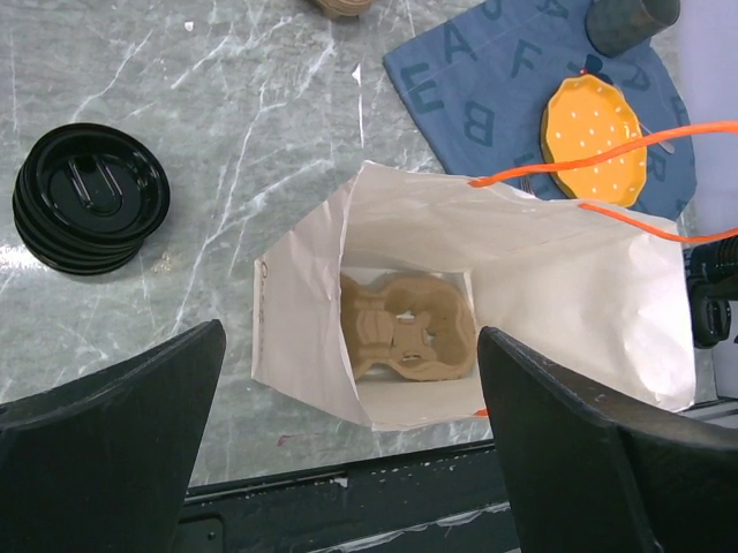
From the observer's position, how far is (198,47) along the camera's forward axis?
43.6 centimetres

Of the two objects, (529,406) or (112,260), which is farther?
(112,260)

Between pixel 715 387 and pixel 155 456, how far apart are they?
0.875 metres

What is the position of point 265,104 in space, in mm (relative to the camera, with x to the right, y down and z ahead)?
(-104, -178, 458)

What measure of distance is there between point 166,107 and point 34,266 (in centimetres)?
18.1

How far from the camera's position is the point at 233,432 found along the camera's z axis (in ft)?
1.351

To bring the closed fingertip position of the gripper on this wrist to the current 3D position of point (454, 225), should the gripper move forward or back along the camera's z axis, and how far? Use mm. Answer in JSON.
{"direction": "forward", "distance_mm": 176}

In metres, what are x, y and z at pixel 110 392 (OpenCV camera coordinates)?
(-0.049, 0.022, 0.086)

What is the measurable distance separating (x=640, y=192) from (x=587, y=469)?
72.9 centimetres

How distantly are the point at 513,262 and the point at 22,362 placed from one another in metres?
0.409

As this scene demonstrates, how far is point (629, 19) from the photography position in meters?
0.614

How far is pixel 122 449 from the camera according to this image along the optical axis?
0.089m

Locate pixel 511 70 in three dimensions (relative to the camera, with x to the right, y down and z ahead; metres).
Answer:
(0.190, -0.276, 0.592)

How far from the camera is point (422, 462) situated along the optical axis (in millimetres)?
484

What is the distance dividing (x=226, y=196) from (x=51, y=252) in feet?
0.518

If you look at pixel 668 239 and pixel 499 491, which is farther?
pixel 499 491

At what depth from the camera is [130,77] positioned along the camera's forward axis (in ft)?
1.341

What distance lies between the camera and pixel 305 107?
475 mm

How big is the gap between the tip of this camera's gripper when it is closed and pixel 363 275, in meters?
0.321

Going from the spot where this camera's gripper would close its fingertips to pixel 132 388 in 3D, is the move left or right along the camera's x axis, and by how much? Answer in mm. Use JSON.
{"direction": "left", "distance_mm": 42}

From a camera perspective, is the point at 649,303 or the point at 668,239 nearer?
the point at 668,239

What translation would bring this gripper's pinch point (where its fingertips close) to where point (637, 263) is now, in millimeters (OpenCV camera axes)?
(177, -28, 135)

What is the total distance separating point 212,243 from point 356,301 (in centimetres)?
14.6

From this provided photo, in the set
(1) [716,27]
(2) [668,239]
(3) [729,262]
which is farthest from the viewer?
(1) [716,27]

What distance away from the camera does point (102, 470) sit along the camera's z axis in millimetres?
82

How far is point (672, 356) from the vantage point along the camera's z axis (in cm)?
27.0

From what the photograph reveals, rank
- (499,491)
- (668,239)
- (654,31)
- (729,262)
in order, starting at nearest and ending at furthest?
(668,239) < (499,491) < (729,262) < (654,31)
